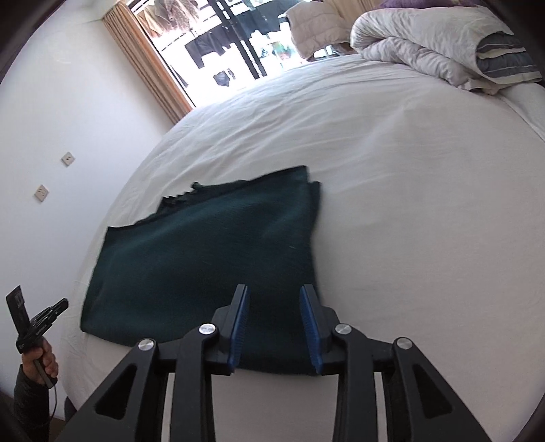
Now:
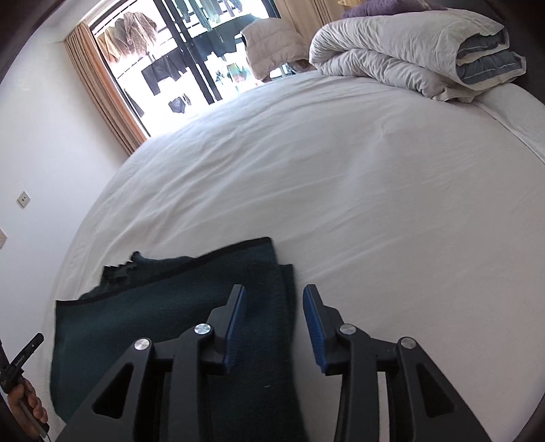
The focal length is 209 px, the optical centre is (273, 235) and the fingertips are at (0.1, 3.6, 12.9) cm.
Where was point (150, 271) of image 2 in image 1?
[209, 193]
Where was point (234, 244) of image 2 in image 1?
[280, 170]
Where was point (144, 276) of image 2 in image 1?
[203, 197]
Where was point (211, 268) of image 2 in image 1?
[259, 187]
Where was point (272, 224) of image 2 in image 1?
[309, 161]
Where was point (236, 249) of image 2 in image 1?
[281, 172]
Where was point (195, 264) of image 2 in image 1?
[248, 185]
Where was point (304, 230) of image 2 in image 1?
[331, 166]
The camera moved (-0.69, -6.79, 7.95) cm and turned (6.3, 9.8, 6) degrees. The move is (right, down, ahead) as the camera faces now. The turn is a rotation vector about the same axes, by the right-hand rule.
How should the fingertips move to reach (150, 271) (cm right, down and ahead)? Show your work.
Match in image 1: (209, 193)
Lens distortion: too large to triangulate
Depth ≈ 22.9 cm
Right of the camera ≈ -15.7 cm
Down from the camera ≈ 4.6 cm
Offset = (right, down, depth) − fingertips = (-15.7, 4.6, 22.9) − (0.1, 3.6, 12.9) = (-15.8, 1.0, 10.0) cm
Between the fingers? no
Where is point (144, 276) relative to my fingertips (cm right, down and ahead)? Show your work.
Match in image 1: (203, 197)
Lens distortion: too large to triangulate
Depth ≈ 22.8 cm
Right of the camera ≈ -16.6 cm
Down from the camera ≈ 5.4 cm
Offset = (right, down, depth) − fingertips = (-16.6, 5.4, 22.8) − (0.1, 3.6, 12.9) = (-16.7, 1.8, 9.9) cm
Between the fingers? no
